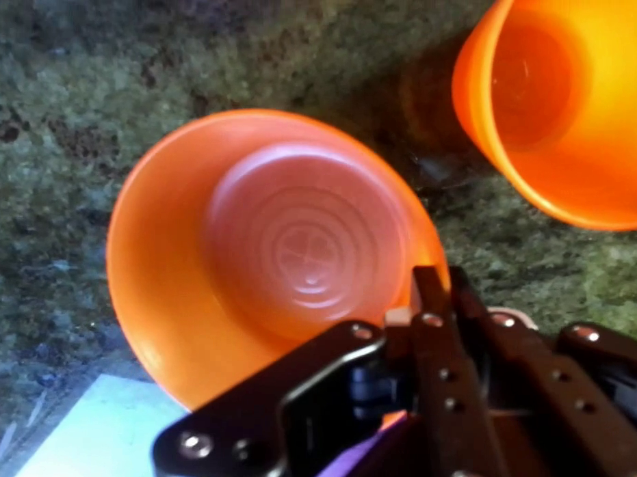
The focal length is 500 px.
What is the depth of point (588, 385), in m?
0.10
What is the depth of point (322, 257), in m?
0.20
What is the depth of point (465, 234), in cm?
21.8
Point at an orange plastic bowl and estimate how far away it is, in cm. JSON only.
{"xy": [273, 234], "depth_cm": 20.2}
